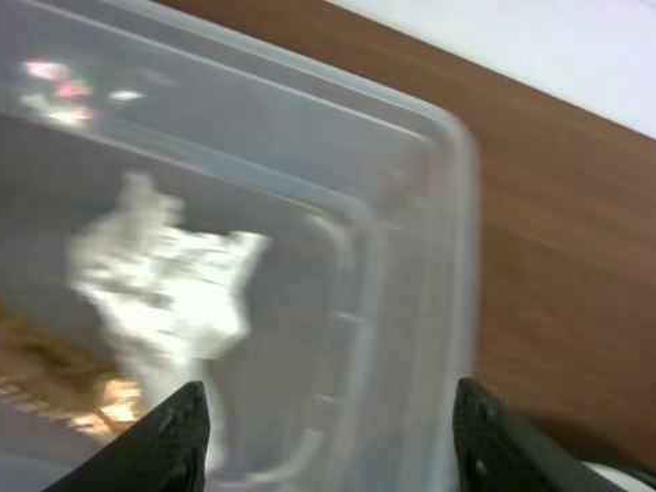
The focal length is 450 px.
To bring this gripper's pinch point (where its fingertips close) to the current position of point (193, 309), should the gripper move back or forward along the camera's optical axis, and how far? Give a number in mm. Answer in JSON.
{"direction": "forward", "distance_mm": 127}

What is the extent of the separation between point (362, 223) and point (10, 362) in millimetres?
200

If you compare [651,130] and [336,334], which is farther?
[651,130]

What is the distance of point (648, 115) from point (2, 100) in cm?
48.3

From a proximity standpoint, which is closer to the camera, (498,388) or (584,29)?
(498,388)

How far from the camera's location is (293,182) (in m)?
0.287

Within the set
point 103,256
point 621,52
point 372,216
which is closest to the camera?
point 103,256

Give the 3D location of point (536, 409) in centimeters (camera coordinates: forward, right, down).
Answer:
(27.4, 13.0, 10.2)

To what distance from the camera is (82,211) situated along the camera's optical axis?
0.823ft

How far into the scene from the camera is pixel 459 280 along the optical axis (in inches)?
11.62

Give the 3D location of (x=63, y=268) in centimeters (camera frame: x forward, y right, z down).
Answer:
(23.7, -14.1, 1.2)

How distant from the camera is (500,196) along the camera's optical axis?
1.089 ft

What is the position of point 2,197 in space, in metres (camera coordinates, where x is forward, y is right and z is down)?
(0.244, -0.179, -0.027)

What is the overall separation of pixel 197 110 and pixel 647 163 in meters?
0.376

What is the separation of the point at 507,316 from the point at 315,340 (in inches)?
5.28

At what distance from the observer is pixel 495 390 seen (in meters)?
0.272

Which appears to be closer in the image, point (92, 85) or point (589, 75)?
point (92, 85)

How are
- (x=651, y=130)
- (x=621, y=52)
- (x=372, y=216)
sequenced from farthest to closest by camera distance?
(x=651, y=130), (x=621, y=52), (x=372, y=216)

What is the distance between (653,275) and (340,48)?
0.301 m

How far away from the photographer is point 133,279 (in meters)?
0.222

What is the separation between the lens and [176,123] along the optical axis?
0.270 m

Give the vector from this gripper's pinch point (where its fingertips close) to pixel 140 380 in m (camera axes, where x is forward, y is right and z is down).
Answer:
(0.115, -0.089, 0.030)

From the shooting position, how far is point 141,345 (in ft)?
0.708

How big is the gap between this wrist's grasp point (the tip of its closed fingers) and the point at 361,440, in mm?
161

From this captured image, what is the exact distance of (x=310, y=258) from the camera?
0.893ft

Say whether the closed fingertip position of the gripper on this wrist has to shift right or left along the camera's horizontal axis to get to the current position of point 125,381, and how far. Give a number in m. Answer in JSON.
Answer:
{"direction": "left", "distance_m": 0.095}

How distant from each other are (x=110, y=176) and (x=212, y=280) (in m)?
0.097
